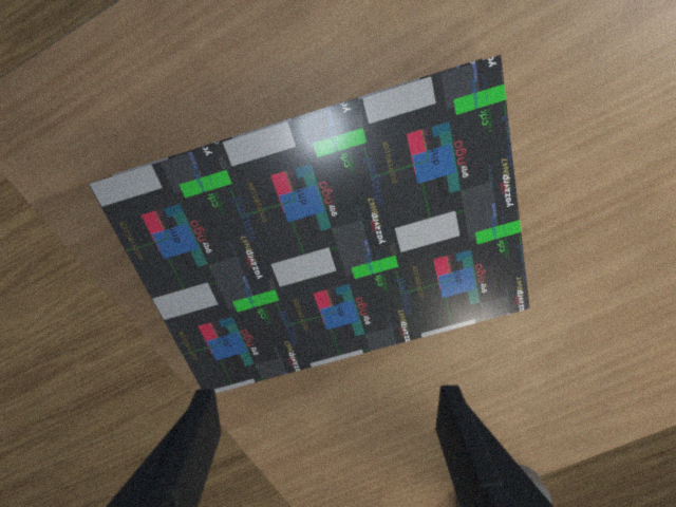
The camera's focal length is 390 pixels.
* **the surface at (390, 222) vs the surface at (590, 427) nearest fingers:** The surface at (390, 222)
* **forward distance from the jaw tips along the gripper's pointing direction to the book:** 133 millimetres
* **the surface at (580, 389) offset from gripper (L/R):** Right: 224 millimetres
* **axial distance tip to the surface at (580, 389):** 169 millimetres
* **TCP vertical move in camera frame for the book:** Up
